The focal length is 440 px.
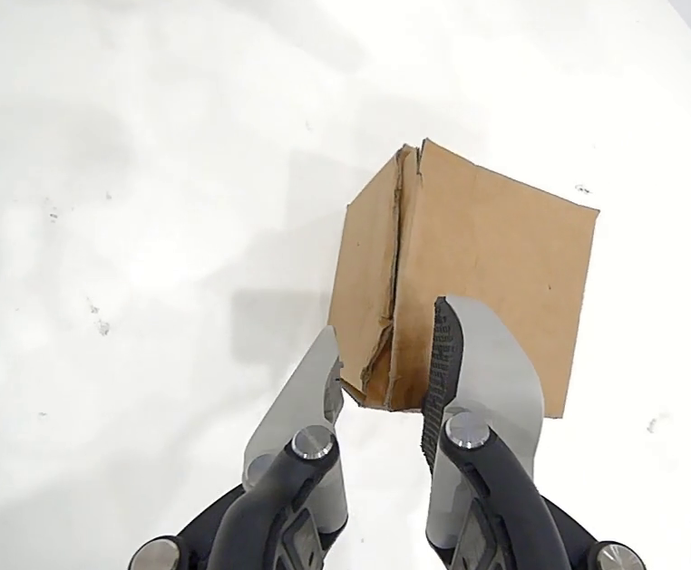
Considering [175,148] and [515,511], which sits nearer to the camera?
[515,511]

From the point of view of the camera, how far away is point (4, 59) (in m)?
0.202

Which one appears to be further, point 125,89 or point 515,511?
point 125,89

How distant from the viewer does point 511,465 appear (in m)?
0.072

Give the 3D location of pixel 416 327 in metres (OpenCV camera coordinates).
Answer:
(0.019, 0.014, 0.129)

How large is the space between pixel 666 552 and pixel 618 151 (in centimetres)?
27.2

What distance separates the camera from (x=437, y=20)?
0.237 metres

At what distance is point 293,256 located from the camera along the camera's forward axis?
0.217 meters

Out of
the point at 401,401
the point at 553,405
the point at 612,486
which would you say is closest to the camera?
the point at 401,401

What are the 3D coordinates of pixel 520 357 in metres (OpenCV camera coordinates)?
(0.038, 0.017, 0.094)

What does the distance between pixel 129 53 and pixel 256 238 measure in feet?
0.313

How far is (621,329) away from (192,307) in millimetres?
244

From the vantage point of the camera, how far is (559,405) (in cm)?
15.1

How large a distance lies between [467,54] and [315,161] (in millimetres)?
105

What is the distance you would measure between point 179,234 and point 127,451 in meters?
0.099

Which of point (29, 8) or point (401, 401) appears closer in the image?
point (401, 401)

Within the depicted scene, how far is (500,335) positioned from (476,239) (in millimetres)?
49

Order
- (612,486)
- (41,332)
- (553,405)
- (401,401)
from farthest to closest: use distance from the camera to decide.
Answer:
(612,486) → (41,332) → (553,405) → (401,401)

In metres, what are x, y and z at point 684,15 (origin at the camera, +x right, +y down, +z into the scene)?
(0.922, -0.758, 1.106)

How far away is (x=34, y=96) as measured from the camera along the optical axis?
203mm

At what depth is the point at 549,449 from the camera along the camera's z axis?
23.6 centimetres

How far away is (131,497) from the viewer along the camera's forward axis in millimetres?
199

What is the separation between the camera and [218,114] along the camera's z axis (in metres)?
0.215
